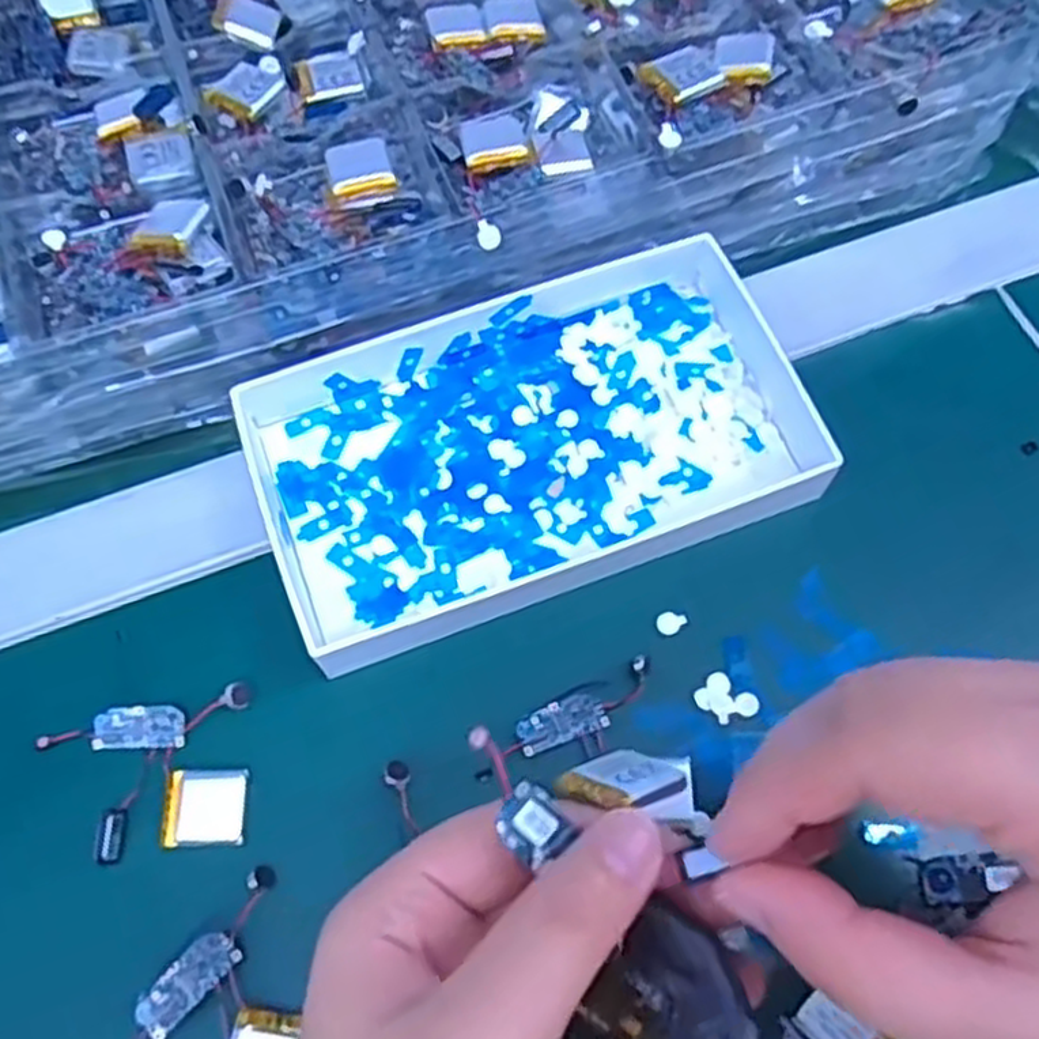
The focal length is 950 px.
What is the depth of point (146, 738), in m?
0.280
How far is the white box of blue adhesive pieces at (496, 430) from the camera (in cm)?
32.0
